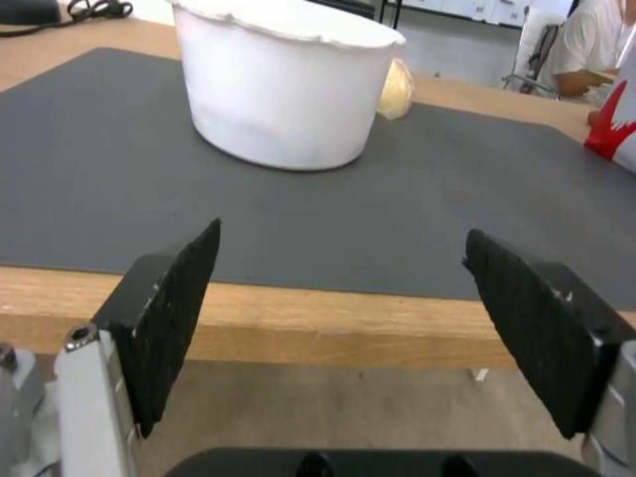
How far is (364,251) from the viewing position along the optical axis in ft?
0.788

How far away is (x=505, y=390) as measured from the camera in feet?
4.011

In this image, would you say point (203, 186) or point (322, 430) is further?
point (322, 430)

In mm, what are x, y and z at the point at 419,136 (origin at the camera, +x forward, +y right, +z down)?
(435, 137, -106)

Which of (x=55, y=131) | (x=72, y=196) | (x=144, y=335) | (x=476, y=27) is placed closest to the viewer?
(x=144, y=335)

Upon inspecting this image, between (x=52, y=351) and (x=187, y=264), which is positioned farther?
(x=52, y=351)

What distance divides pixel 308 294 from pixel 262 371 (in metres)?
0.965

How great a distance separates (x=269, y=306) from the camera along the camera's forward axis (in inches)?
7.48

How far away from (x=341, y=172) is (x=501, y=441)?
1.103m

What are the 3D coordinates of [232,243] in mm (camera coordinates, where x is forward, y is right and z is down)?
(220, -58, 1)

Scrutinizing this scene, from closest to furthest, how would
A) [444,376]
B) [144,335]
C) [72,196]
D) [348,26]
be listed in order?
[144,335]
[72,196]
[348,26]
[444,376]

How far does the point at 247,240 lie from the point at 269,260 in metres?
0.022

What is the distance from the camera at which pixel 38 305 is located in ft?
0.535

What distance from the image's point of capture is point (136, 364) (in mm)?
75

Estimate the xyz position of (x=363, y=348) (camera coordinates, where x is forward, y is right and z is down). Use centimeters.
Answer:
(19.7, 2.8, 4.9)

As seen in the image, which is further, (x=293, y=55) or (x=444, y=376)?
(x=444, y=376)

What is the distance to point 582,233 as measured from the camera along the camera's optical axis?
319 mm

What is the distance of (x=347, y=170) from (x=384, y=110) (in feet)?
0.562

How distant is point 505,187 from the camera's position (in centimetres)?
36.6

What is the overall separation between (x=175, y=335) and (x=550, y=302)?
0.346 feet

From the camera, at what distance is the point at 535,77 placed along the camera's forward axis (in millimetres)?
2032

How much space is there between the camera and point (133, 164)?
0.265 meters
